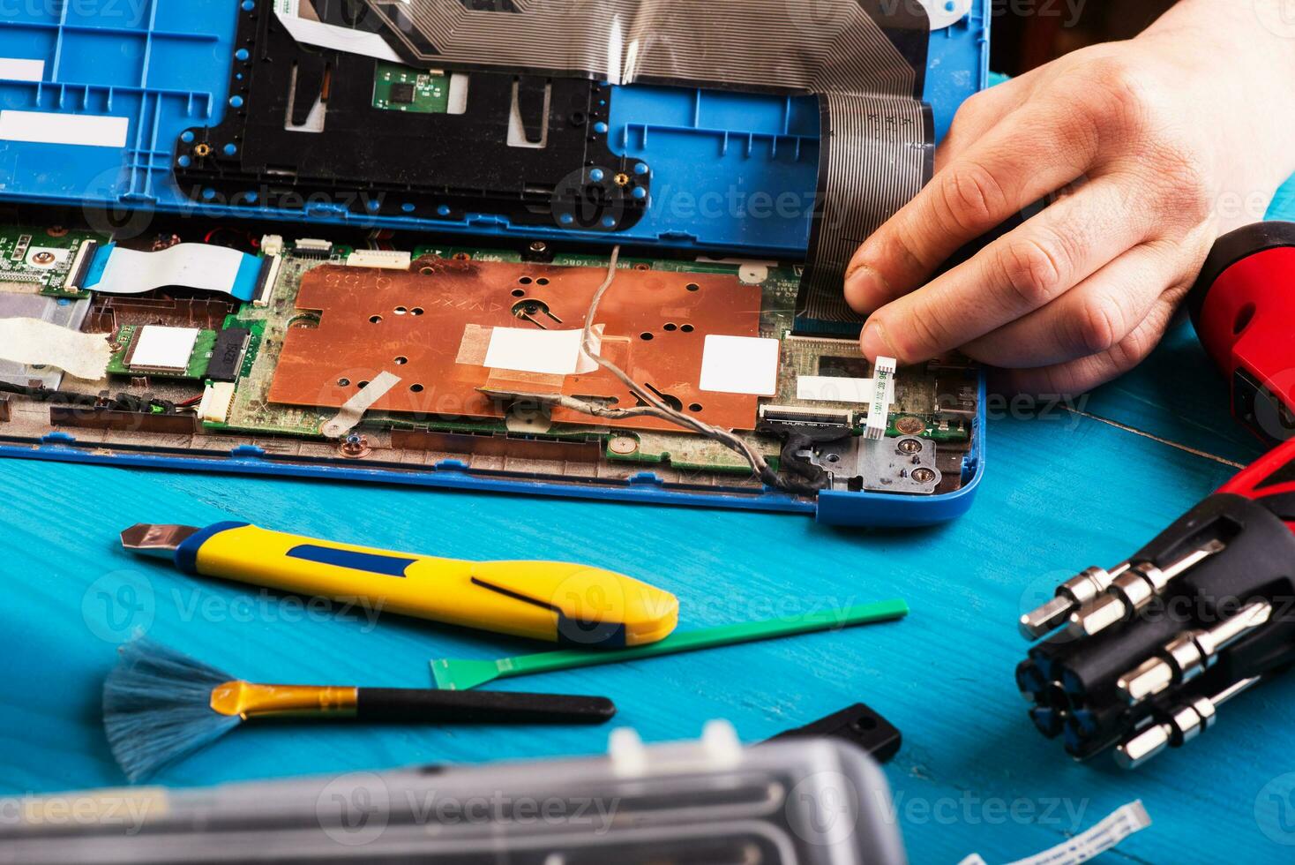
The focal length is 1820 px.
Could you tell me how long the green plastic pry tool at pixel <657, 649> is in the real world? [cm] Roughly 13.0 cm.
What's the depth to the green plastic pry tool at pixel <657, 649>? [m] Roughly 0.495 m.
